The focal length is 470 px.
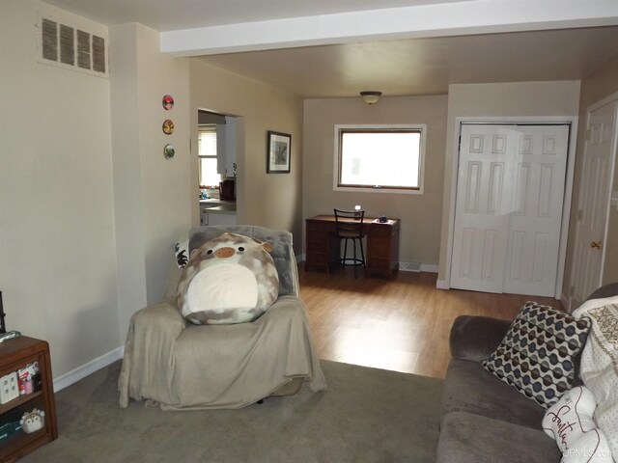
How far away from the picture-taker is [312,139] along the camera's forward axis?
6.49m

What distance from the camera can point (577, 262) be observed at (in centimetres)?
436

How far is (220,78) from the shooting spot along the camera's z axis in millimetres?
4375

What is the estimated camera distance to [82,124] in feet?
9.75

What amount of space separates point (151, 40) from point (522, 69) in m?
3.18

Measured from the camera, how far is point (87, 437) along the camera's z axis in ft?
7.89

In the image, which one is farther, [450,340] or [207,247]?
[207,247]

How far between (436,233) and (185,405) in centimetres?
435

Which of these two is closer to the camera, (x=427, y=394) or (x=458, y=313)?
(x=427, y=394)

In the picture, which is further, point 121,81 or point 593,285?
point 593,285

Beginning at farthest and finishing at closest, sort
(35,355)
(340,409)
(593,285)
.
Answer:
1. (593,285)
2. (340,409)
3. (35,355)

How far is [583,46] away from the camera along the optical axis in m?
3.37

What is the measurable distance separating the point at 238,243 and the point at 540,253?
3.62m

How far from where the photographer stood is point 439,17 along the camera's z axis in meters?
2.61

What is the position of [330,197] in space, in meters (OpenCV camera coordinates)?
(0.30, -0.48, 6.54)

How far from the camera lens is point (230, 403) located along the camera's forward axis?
8.58 feet

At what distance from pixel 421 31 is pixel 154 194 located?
2040mm

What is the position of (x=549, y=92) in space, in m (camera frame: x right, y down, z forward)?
(2.46, -1.42, 4.76)

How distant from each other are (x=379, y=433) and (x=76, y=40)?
293cm

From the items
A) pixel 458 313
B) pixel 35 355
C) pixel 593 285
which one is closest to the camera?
pixel 35 355

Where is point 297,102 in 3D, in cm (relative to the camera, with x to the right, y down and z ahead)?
(-15, -172, 621)

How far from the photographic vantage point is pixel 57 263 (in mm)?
2854

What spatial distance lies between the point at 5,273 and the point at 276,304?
1.50 m
